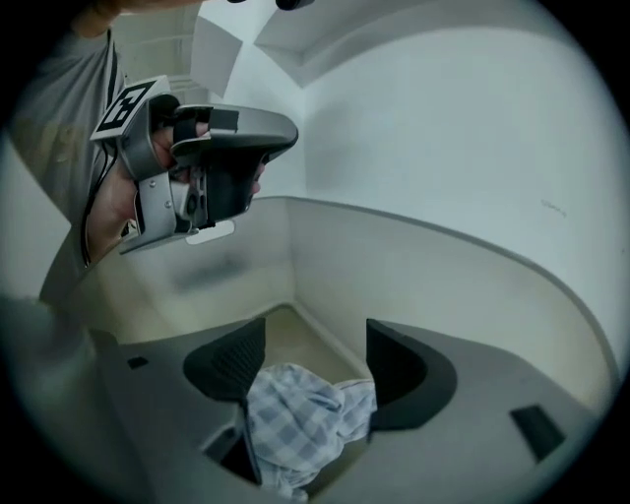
The image puts point <377, 119> at a depth of 231 millimetres.
The 3D distance between point <341, 186> and point <288, 142> comes to 276 millimetres.
Between point <443, 158> and point <288, 142>, the one that comes first in depth is point <288, 142>.
The camera sees point <328, 134> at a depth of 337 millimetres.
The range offset of point <341, 186> beyond point <216, 189> is 247 millimetres.
distance from point <377, 119> to point <216, 189> is roughly 318 millimetres
From the viewpoint of this photo, point <354, 197> is 350 millimetres away.
